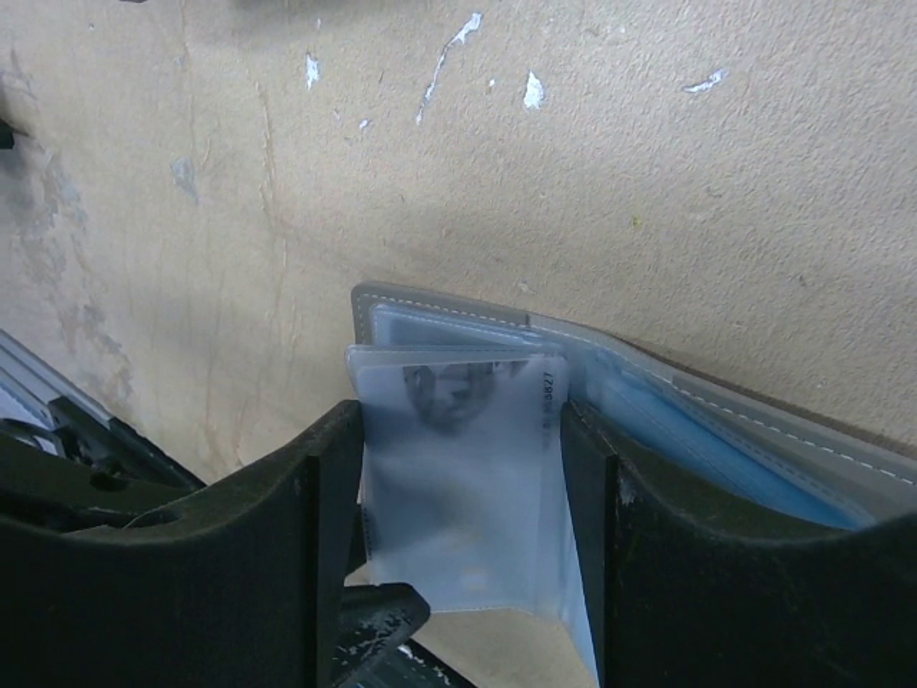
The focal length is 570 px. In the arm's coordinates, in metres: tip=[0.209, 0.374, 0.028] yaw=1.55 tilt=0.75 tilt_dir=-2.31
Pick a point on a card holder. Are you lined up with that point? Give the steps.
Card holder: at (430, 308)
Spot straight below the gripper: (463, 411)
Offset right in the image ≈ -0.022 m
Offset up in the image ≈ 0.020 m
Image right, in the arm's axes = (cos(yaw), sin(yaw)) = (cos(1.55), sin(1.55)) = (0.021, 1.000)
Image up, in the arm's axes = (-sin(yaw), cos(yaw)) = (-1.000, 0.021)
Move = offset right * image right + offset up * image up = -0.022 * (0.021, 1.000) + 0.020 * (-1.000, 0.021) = (-0.020, -0.022) m
New position = tip + move = (0.209, 0.374) + (-0.020, -0.022) = (0.189, 0.352) m
Distance to move = sqrt((-0.020)^2 + (-0.022)^2) = 0.030 m
Lined up (within 0.02 m)? 0.030 >= 0.02, so no
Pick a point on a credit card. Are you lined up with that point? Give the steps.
Credit card: at (466, 380)
Spot straight below the gripper: (463, 411)
Offset right in the image ≈ 0.002 m
Offset up in the image ≈ 0.010 m
Image right, in the arm's axes = (cos(yaw), sin(yaw)) = (cos(1.55), sin(1.55)) = (0.021, 1.000)
Image up, in the arm's axes = (-sin(yaw), cos(yaw)) = (-1.000, 0.021)
Move = offset right * image right + offset up * image up = 0.002 * (0.021, 1.000) + 0.010 * (-1.000, 0.021) = (-0.010, 0.002) m
New position = tip + move = (0.209, 0.374) + (-0.010, 0.002) = (0.199, 0.376) m
Distance to move = sqrt((-0.010)^2 + 0.002^2) = 0.010 m
Lined up (within 0.02 m)? 0.010 < 0.02, so yes
